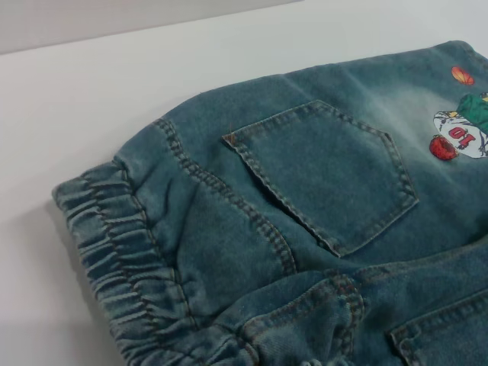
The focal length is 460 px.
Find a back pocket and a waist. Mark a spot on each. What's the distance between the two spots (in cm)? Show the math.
Back pocket: at (328, 175), depth ≈ 38.7 cm
Waist: at (115, 252), depth ≈ 28.5 cm
Gap across the image ≈ 15.7 cm
Depth gap = 38.7 − 28.5 = 10.2 cm
Distance = √(gap across the image² + depth gap²) = √(15.7² + 10.2²) = 18.7 cm
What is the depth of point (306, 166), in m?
0.39
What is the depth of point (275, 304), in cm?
28.4
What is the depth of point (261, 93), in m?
0.42
